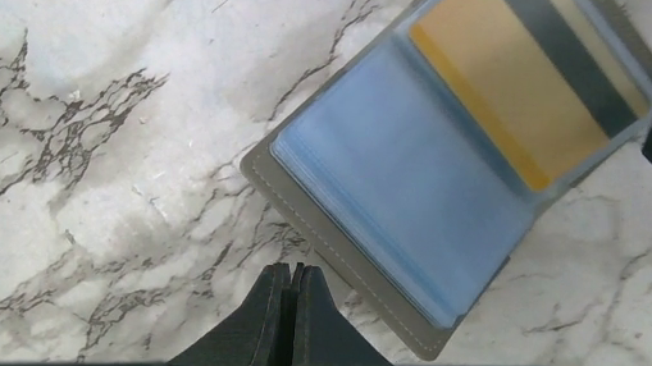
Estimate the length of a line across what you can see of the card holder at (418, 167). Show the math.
Real span ≈ 15.8 cm
Edge pixels: (332, 264), (611, 0)
Span in pixels = √((611 − 332)² + (264 − 0)²) = 384 px
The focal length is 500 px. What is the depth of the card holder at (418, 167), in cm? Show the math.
Depth = focal length × real span / span in pixels = 500 × 15.8 / 384 = 20.6 cm
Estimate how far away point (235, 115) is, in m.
0.209
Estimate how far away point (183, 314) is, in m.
0.220
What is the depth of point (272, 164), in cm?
19.1
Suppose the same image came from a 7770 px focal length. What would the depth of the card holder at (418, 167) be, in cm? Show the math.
Depth = focal length × real span / span in pixels = 7770 × 15.8 / 384 = 319.7 cm
